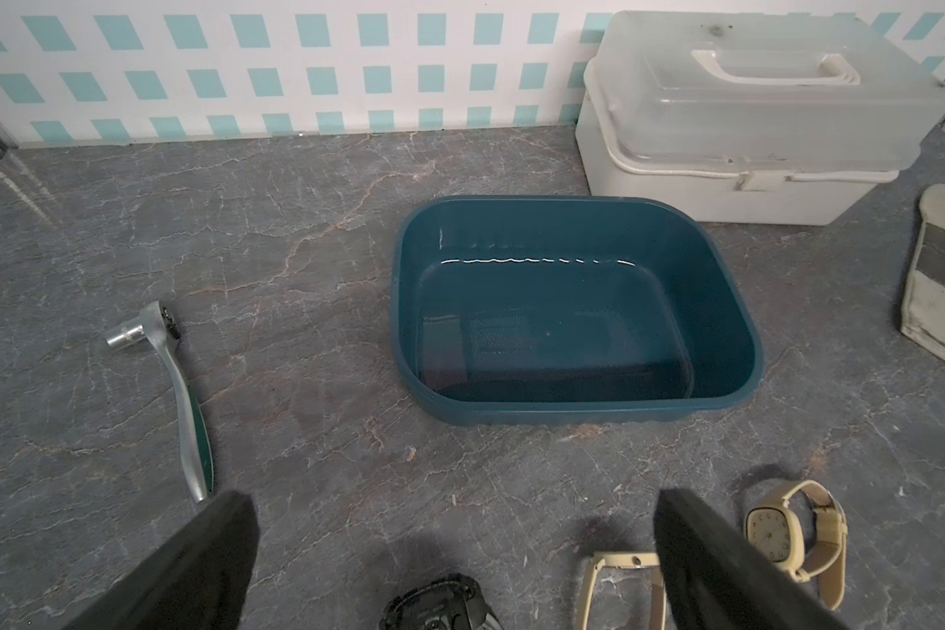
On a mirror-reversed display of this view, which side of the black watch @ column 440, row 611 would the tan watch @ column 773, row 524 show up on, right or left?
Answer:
left
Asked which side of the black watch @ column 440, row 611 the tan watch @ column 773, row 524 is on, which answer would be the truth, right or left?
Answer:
right
